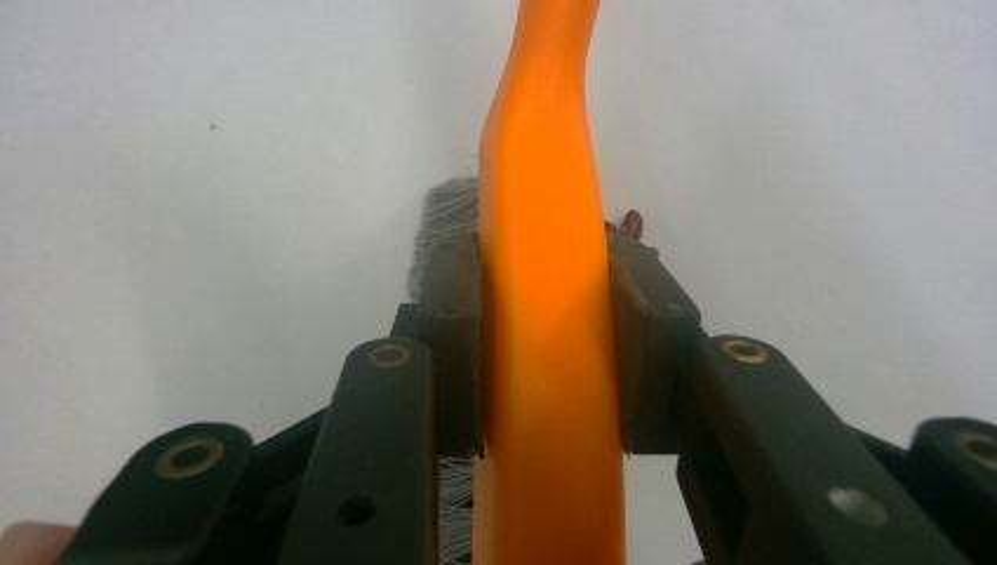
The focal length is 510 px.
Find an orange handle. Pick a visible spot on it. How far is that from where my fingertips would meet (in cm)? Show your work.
Where the fingertips would meet: at (538, 312), depth ~ 11.2 cm
Orange handle: at (549, 497), depth ~ 7.9 cm
Forward = object depth - fingertip depth = 7.9 - 11.2 = -3.3 cm
Right of the fingertips ~ -0.1 cm
Down from the fingertips ~ 2.7 cm
Total distance = sqrt(forward**2 + right**2 + down**2) = sqrt((-3.3)**2 + (-0.1)**2 + 2.7**2) = 4.3 cm
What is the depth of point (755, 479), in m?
0.055
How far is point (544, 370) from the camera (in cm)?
8.3
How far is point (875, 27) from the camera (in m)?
0.191
